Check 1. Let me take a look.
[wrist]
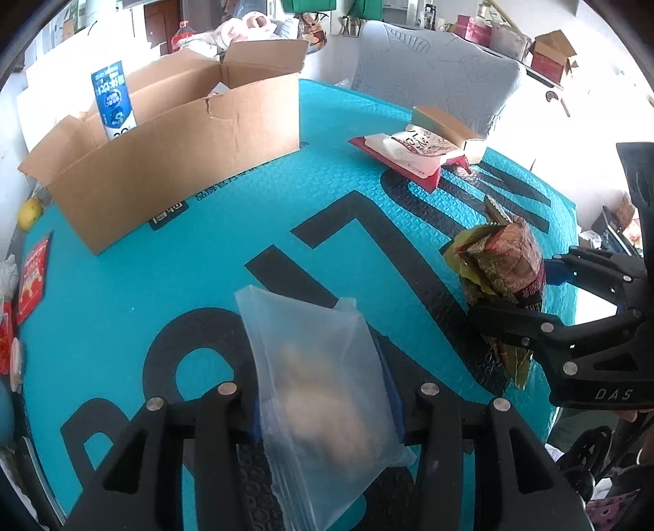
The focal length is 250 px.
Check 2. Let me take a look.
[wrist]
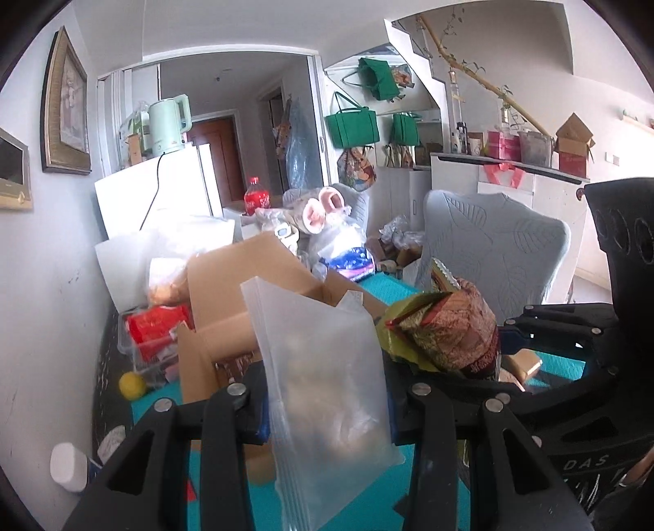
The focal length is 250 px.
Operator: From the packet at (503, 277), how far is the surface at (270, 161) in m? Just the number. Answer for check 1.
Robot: 0.22
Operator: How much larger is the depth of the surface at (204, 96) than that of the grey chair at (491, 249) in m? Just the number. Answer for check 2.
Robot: 1.52
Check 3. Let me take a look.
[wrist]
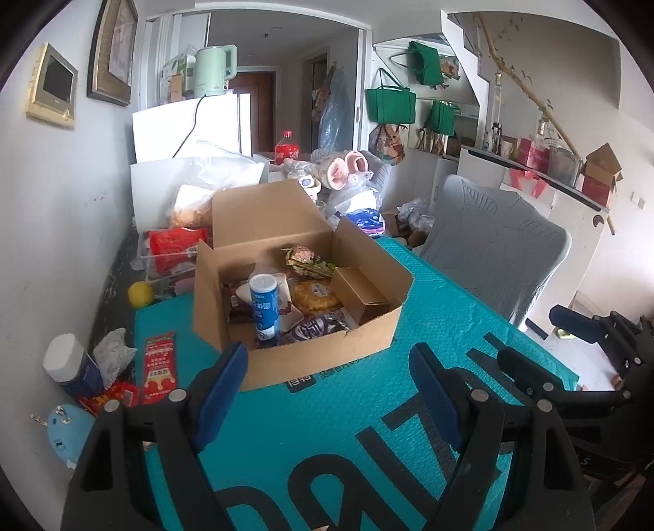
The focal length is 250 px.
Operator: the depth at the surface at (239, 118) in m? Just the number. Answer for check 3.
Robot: 0.85
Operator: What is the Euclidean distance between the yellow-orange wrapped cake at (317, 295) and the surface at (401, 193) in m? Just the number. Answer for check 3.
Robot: 2.21
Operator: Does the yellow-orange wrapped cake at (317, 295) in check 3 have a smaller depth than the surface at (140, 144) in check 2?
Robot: yes
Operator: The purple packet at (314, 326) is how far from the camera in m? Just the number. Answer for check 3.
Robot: 0.33
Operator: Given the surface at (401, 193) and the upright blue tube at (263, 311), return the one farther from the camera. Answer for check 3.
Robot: surface at (401, 193)
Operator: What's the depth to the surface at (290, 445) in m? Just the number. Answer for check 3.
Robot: 0.23
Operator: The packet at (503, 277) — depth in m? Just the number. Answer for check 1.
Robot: 0.10
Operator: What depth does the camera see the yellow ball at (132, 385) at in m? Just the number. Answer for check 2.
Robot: 0.31
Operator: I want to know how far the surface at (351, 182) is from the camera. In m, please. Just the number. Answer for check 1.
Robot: 0.20
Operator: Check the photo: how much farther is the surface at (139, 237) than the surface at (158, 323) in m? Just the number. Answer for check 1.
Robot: 0.04
